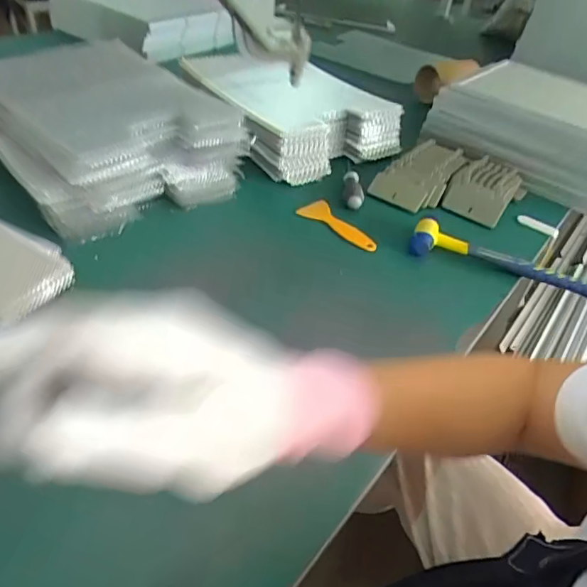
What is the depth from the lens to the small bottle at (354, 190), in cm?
74.3
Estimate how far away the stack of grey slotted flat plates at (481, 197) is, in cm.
77.6
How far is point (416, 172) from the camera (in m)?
0.77
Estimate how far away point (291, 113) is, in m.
0.81
